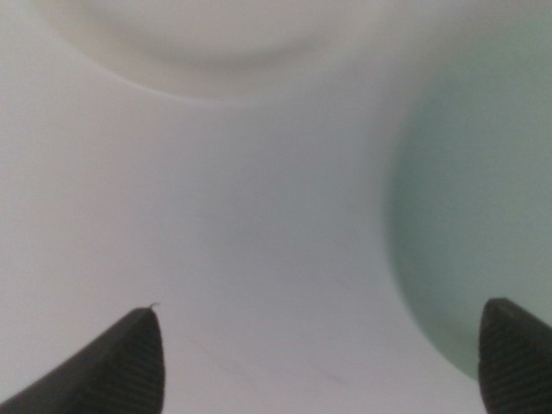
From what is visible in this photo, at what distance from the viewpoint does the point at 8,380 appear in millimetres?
247

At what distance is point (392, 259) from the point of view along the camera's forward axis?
0.252 meters

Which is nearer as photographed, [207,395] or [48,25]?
[48,25]

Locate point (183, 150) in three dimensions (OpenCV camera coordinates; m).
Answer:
(-0.042, -0.026, 0.241)

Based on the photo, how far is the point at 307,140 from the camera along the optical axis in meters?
0.246

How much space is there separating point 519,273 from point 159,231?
0.590 ft

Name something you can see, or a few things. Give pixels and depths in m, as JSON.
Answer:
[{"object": "green bowl", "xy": [536, 197], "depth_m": 0.258}]

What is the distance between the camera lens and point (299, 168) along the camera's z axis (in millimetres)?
247

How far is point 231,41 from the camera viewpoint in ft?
0.781

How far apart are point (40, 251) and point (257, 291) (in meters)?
0.099

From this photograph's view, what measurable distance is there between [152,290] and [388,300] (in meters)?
0.114

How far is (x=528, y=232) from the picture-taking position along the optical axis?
25.9 centimetres

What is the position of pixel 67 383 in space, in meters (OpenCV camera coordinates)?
(-0.033, 0.028, 0.086)

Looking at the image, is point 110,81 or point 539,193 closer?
point 110,81

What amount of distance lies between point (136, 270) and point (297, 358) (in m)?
0.088

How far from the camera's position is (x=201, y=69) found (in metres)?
0.238

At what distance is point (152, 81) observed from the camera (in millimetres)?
236
